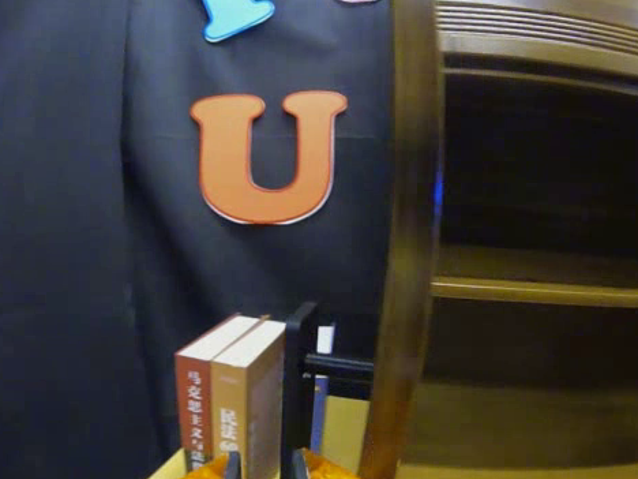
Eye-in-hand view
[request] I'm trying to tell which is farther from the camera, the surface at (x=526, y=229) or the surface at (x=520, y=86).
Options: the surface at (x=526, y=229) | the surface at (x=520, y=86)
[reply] the surface at (x=526, y=229)
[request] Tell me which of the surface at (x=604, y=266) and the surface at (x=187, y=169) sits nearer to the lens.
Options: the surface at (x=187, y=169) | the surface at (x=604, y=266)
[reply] the surface at (x=604, y=266)
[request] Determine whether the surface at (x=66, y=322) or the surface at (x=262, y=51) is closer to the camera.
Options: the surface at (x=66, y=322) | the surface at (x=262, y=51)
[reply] the surface at (x=66, y=322)
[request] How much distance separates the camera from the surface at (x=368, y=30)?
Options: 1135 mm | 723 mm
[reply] 723 mm
